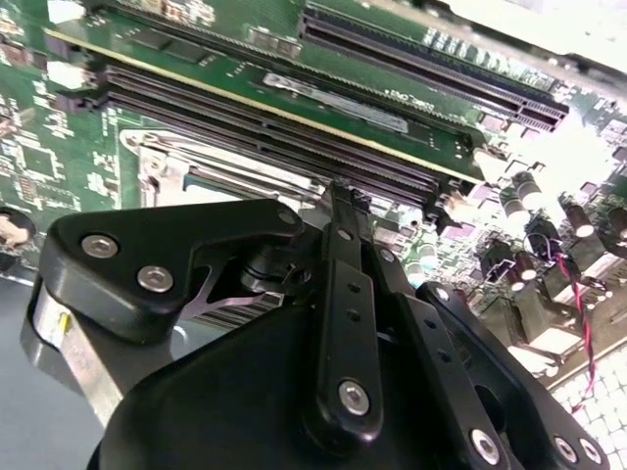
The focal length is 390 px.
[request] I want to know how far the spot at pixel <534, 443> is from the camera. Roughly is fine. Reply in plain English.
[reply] About 8 centimetres from the camera.
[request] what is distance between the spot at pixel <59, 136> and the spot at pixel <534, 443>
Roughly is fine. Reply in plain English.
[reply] I get 20 centimetres.
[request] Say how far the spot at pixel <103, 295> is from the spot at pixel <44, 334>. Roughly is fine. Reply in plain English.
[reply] ~2 centimetres
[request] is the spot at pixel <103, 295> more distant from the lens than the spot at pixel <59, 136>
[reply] no
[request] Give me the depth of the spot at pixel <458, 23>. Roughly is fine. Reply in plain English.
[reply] It's roughly 12 centimetres from the lens.
